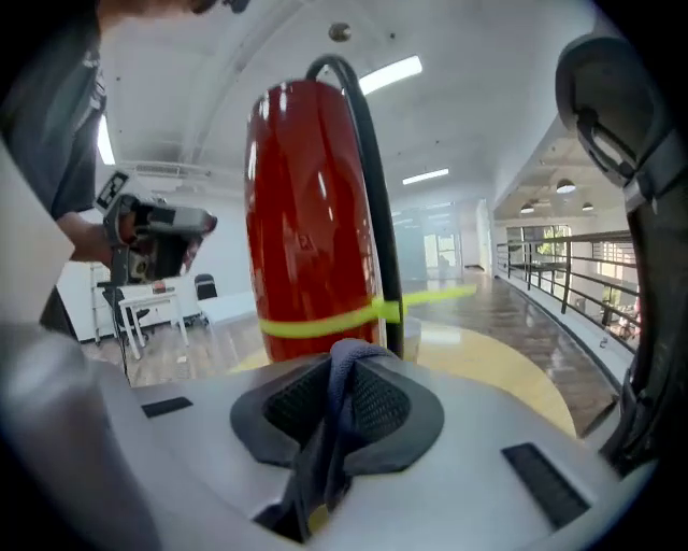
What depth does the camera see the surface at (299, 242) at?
0.11 meters.
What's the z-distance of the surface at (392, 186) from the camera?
4.91 meters.
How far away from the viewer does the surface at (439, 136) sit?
2.83 meters.
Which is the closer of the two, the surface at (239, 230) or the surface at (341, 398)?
The surface at (341, 398).
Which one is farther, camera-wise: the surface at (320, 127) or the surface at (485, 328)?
The surface at (485, 328).
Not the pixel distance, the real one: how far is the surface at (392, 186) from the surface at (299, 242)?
5.88 meters.
